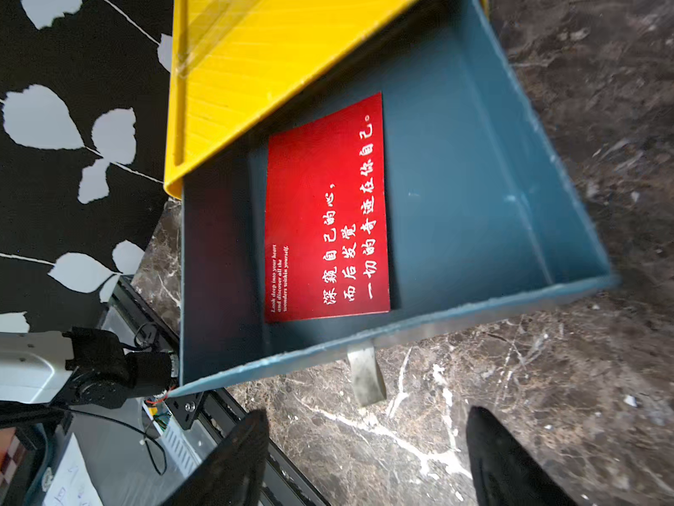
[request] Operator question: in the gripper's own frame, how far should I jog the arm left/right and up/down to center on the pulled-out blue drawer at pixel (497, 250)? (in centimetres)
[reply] 6.7 centimetres to the right and 2.8 centimetres up
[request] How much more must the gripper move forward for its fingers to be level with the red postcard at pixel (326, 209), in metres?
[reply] 0.127 metres
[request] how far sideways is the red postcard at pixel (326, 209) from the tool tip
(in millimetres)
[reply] 26 millimetres to the left
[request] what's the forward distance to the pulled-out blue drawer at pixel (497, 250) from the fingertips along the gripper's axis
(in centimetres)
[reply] 6.8 centimetres
